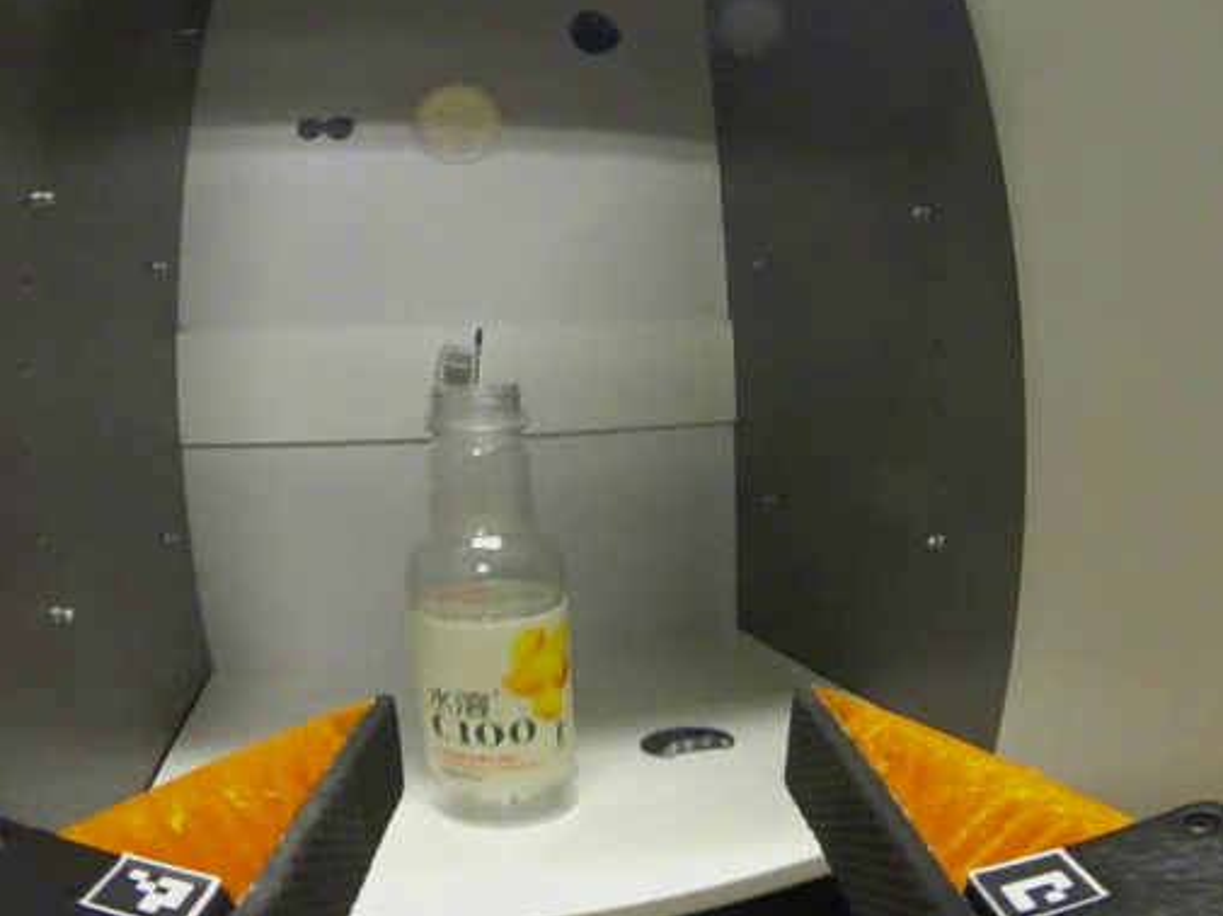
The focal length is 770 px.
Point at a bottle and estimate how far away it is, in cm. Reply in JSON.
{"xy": [490, 626], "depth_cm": 26.9}
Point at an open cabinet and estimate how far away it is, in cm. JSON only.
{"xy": [37, 287], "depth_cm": 22.0}
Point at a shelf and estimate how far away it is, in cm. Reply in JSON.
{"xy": [618, 856], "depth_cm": 23.9}
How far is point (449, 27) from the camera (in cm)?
47.1
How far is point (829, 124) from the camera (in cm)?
36.3
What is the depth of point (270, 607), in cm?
42.1
